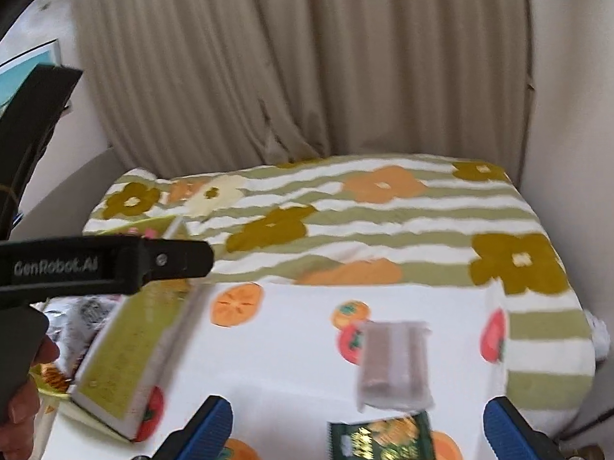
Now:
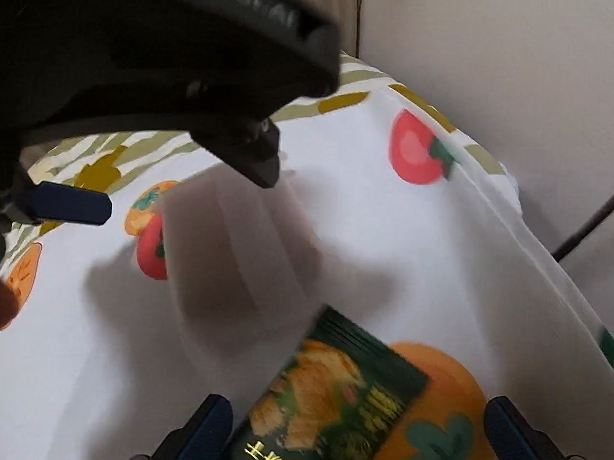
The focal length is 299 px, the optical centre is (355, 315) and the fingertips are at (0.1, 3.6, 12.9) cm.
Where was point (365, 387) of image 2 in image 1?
[412, 442]
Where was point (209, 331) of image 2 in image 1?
[367, 396]
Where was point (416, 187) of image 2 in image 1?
[485, 361]
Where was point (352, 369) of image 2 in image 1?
[415, 433]
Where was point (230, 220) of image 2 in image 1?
[393, 356]
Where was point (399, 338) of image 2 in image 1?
[440, 431]
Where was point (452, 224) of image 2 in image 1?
[489, 389]
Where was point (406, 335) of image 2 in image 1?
[445, 431]
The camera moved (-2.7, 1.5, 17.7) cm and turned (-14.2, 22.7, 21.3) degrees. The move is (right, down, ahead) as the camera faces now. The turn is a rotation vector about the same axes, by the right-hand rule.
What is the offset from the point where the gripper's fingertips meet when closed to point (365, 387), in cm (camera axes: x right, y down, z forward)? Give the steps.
In image 1: (412, 442)
Lens distortion: too large to triangulate
Depth by eye: about 11.3 cm
Right of the camera = (x - centre x) * depth / focal length = (365 - 355) * 11.3 / 299 = 0.4 cm
Down from the camera = (y - centre y) * depth / focal length = (387 - 315) * 11.3 / 299 = 2.7 cm
Offset = (right, down, depth) - fingertips = (0.4, 2.7, 11.3) - (0.1, 3.6, 12.9) = (0.3, -0.9, -1.6) cm
Between the fingers? maybe
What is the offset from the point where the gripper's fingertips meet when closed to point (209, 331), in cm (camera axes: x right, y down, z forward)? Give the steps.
In image 1: (367, 396)
Lens distortion: too large to triangulate
Depth by eye: about 11.7 cm
Right of the camera: about -6.3 cm
Down from the camera: about 0.7 cm
Offset = (right, down, depth) - fingertips = (-6.3, 0.7, 11.7) - (0.1, 3.6, 12.9) = (-6.4, -2.9, -1.2) cm
Between the fingers? no
